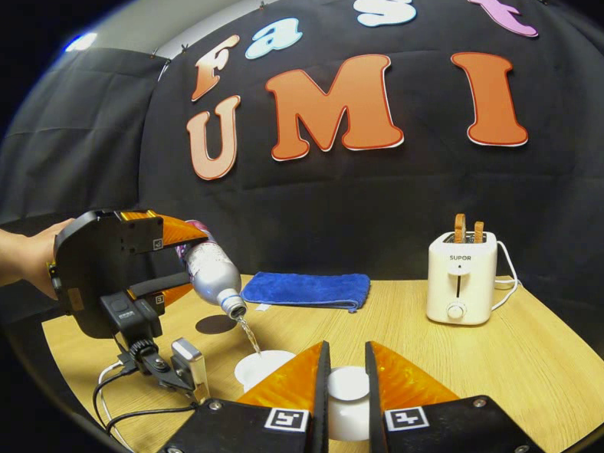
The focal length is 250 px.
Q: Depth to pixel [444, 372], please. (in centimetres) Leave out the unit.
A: 21.4
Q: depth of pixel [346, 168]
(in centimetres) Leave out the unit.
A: 56.0
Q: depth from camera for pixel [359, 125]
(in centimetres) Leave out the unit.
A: 51.6
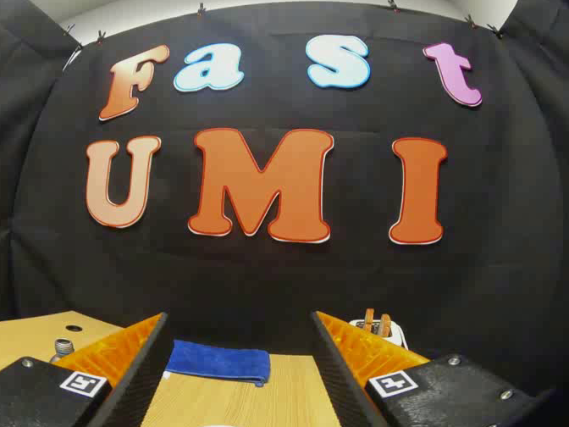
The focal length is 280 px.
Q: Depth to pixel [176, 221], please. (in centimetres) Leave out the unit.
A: 64.6
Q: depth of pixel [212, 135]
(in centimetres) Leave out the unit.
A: 65.6
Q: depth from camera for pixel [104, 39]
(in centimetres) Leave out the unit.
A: 77.0
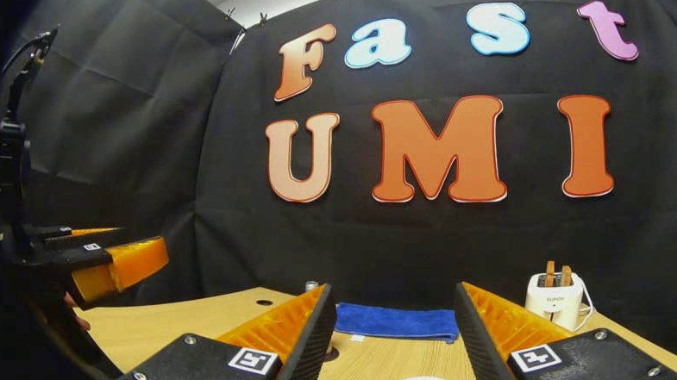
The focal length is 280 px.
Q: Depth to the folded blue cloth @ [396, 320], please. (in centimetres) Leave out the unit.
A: 63.2
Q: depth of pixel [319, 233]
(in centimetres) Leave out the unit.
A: 81.8
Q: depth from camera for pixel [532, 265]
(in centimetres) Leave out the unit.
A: 53.4
